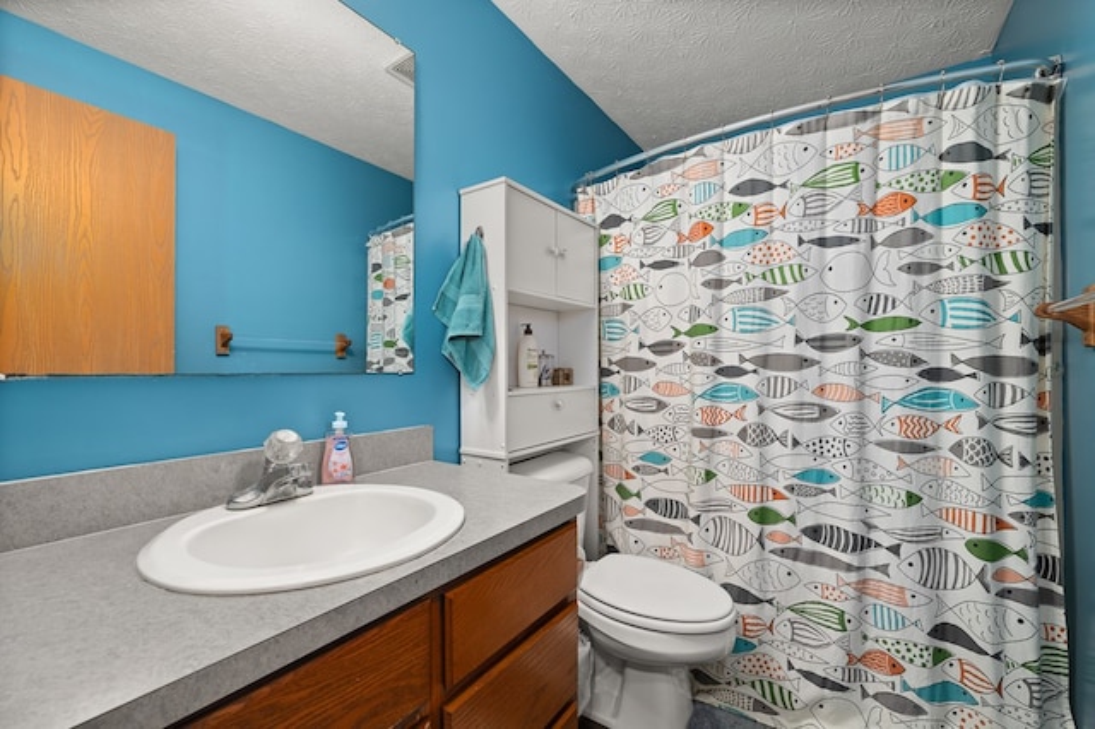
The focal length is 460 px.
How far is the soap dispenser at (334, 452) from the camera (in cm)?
107.4
